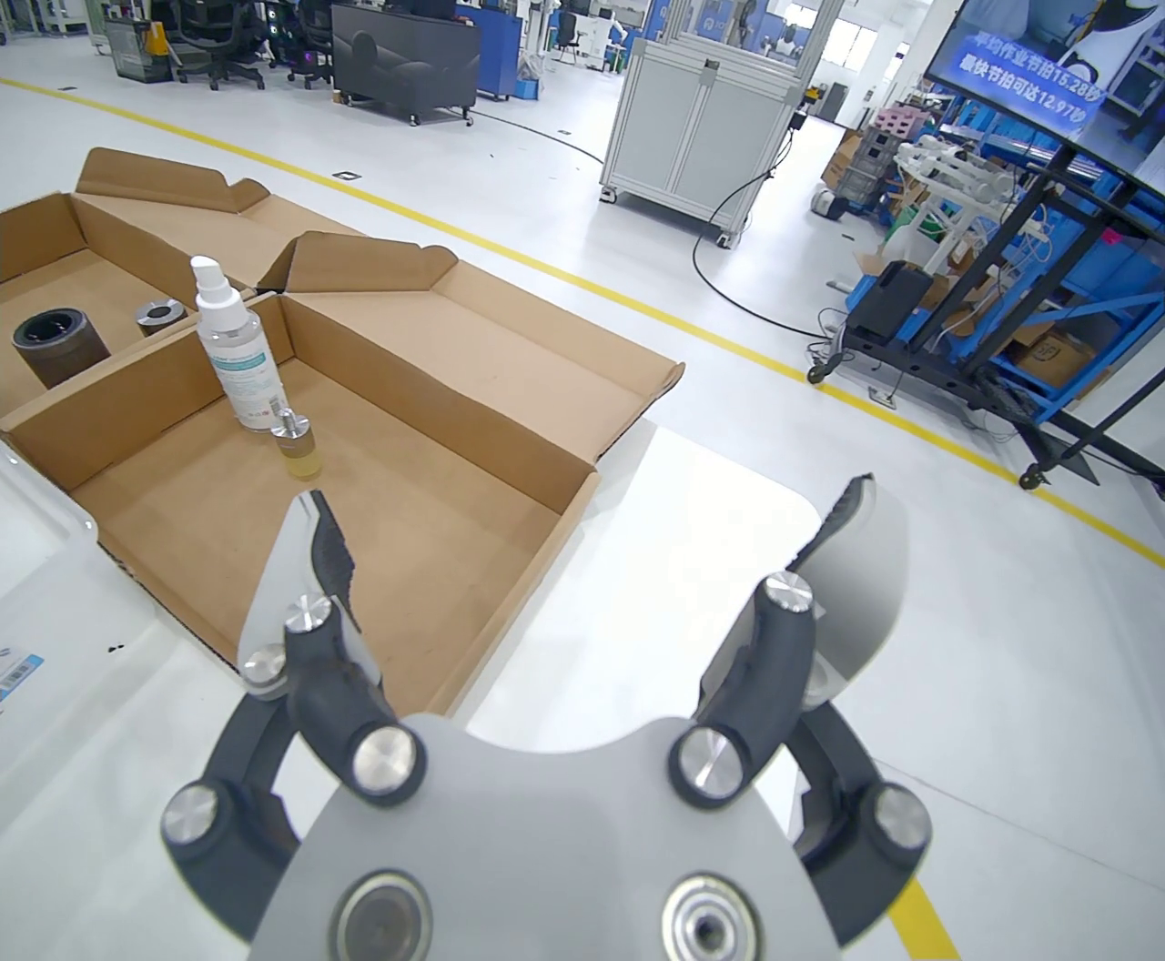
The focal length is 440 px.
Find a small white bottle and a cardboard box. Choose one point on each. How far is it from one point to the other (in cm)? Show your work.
Small white bottle: pixel (232, 335), depth ≈ 29.2 cm
Cardboard box: pixel (106, 248), depth ≈ 43.8 cm
Offset in the image plane ≈ 31.4 cm
Depth offset = 43.8 − 29.2 = 14.6 cm
Distance = √(offset in the image plane² + depth offset²) = √(31.4² + 14.6²) = 34.6 cm
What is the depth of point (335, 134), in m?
2.592
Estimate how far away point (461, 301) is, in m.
0.548
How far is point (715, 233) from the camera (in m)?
2.731
